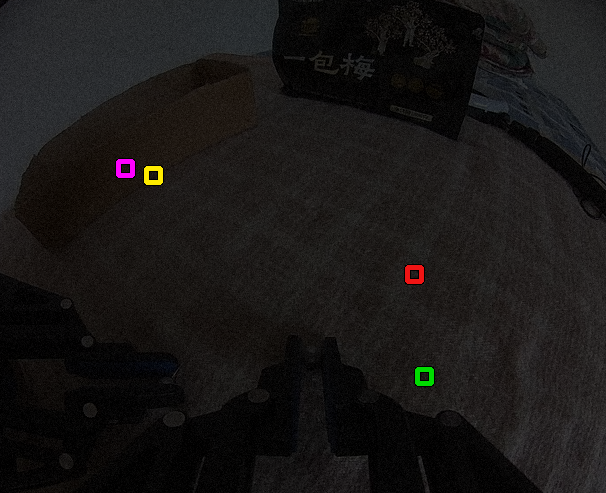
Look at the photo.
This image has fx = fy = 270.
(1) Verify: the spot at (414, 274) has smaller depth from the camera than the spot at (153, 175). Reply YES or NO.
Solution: YES
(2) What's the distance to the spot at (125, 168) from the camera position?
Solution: 0.19 meters
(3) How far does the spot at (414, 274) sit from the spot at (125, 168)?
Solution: 0.24 meters
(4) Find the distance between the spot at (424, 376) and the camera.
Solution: 0.11 meters
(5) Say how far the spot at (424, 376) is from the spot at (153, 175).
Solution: 0.26 meters
